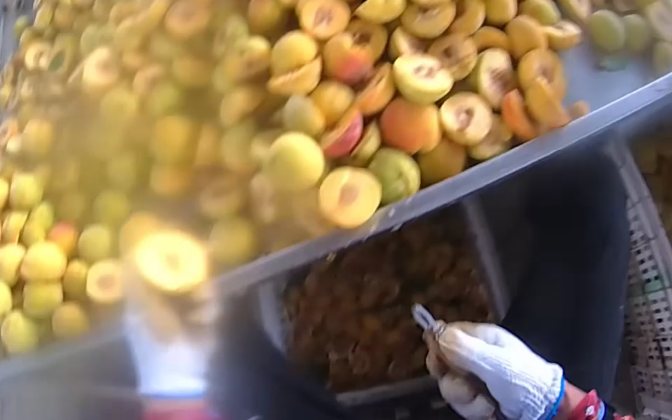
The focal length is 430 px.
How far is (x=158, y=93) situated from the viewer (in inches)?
21.32

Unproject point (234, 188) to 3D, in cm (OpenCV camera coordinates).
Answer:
(-12.1, -2.6, 50.9)

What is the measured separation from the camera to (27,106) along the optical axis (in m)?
0.67

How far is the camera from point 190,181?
551mm

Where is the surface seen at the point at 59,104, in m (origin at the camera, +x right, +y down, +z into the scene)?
(-0.467, -0.199, 0.626)

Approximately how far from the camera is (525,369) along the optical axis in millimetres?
328

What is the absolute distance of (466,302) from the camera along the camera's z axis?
24.74 inches

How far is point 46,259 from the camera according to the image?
500 mm

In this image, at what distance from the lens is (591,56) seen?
0.50m

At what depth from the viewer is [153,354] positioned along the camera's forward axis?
334 mm

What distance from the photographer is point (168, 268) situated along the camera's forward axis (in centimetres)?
35.8
